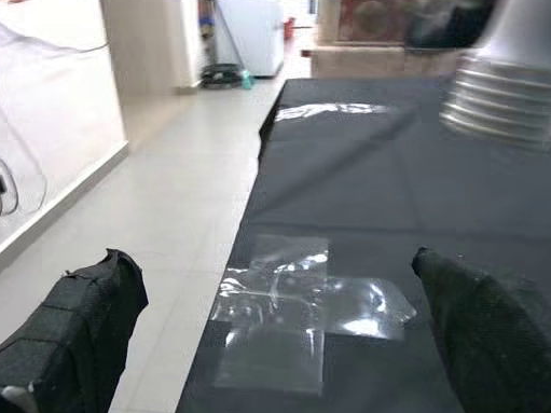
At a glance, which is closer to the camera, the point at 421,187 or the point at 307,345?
the point at 307,345

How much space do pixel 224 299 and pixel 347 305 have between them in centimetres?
8.4

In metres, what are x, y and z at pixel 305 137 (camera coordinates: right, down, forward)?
(0.039, -0.090, 0.583)

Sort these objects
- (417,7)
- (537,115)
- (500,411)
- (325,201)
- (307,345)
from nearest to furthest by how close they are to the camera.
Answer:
(500,411)
(537,115)
(307,345)
(325,201)
(417,7)

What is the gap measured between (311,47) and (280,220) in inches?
37.79

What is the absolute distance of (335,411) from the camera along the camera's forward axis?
0.23m

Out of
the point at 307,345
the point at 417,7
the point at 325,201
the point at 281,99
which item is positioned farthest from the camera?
the point at 417,7

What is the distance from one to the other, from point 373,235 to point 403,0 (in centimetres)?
102.3

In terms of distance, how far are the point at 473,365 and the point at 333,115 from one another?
61.2cm

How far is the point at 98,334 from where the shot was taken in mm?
75

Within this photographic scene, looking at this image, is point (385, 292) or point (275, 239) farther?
point (275, 239)

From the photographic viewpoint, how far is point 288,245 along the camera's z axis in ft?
1.19

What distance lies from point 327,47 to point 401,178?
86.2cm

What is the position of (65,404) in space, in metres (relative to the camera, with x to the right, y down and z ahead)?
(-0.032, 0.030, 0.064)

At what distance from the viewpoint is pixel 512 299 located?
7.3 cm

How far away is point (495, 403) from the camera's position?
2.90 inches

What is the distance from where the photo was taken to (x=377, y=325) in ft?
0.92

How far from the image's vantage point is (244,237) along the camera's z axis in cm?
37.6

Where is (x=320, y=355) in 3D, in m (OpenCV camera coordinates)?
(0.027, 0.088, 0.259)

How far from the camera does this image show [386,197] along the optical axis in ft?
1.42

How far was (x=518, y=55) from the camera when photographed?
0.595 feet

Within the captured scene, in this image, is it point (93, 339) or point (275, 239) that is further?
point (275, 239)

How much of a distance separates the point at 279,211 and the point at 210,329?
0.527ft
